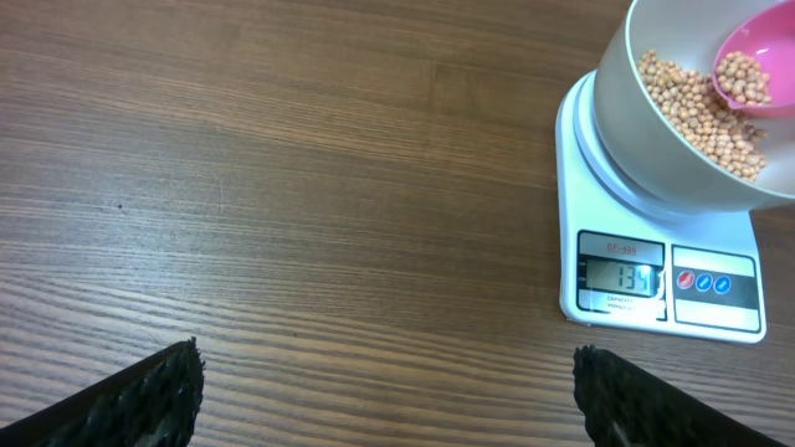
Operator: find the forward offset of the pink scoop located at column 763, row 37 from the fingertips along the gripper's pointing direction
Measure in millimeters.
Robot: 247 mm
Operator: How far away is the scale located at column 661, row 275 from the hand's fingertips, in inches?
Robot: 10.3 in
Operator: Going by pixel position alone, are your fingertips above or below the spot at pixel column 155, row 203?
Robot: below
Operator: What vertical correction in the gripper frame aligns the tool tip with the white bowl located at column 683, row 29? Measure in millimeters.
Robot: 72 mm up
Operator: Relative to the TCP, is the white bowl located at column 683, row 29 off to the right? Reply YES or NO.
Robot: YES
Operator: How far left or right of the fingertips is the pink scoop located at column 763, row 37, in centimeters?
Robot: 26.2 cm to the right
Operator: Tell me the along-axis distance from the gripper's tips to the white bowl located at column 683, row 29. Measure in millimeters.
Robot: 266 mm
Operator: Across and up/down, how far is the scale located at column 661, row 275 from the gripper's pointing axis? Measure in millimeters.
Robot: 184 mm to the right, 83 mm down
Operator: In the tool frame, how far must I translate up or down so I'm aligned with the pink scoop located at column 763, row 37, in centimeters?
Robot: 6.6 cm up
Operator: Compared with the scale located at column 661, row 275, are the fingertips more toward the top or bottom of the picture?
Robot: bottom
